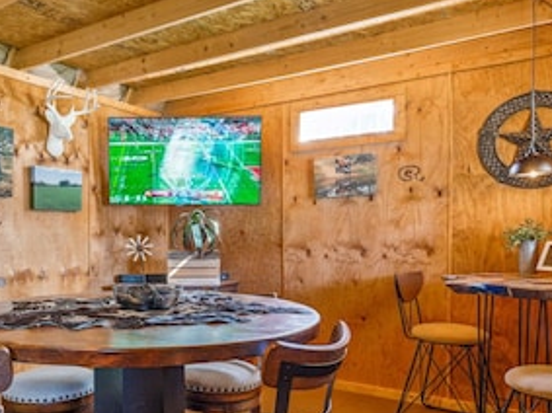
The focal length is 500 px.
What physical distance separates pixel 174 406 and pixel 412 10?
262 centimetres

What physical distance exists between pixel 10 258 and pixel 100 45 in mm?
1625

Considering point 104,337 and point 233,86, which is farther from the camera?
point 233,86

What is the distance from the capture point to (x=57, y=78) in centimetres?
396

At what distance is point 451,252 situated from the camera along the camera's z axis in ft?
12.7

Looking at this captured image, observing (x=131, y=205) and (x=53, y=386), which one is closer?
(x=53, y=386)

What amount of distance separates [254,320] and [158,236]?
3.13 metres

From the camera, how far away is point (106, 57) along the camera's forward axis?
13.4 ft

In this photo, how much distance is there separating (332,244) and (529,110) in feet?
5.20

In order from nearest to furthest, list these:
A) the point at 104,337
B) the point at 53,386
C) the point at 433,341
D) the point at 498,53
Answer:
the point at 104,337 < the point at 53,386 < the point at 433,341 < the point at 498,53

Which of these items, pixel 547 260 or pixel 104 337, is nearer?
pixel 104 337

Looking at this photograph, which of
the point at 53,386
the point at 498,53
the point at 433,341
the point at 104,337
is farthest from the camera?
the point at 498,53

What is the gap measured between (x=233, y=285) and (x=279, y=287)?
463 mm

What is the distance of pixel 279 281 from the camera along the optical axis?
4.48m

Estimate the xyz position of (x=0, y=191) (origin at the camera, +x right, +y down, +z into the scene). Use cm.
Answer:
(-194, -11, 324)

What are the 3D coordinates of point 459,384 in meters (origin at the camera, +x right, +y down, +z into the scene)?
(1.25, 1.29, 3.83)

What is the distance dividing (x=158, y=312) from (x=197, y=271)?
6.85ft

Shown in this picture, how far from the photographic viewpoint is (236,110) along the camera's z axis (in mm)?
4741

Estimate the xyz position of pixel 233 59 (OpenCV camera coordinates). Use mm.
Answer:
(-395, -1175, 4193)

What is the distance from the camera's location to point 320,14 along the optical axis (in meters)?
3.47

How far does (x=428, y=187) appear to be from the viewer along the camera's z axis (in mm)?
3988

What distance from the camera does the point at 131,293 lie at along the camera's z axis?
1.91 metres

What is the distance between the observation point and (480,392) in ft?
10.5
